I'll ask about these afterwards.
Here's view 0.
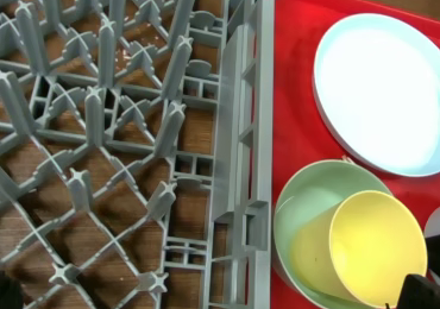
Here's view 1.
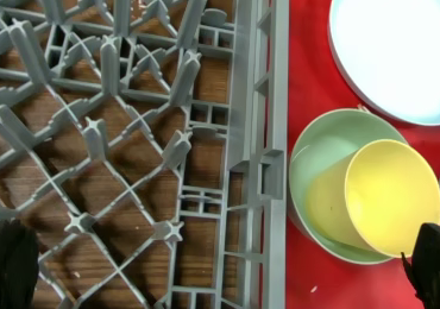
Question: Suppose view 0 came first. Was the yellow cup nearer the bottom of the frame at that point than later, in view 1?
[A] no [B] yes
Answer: [B]

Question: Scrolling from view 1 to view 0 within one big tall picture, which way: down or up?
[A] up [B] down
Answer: [A]

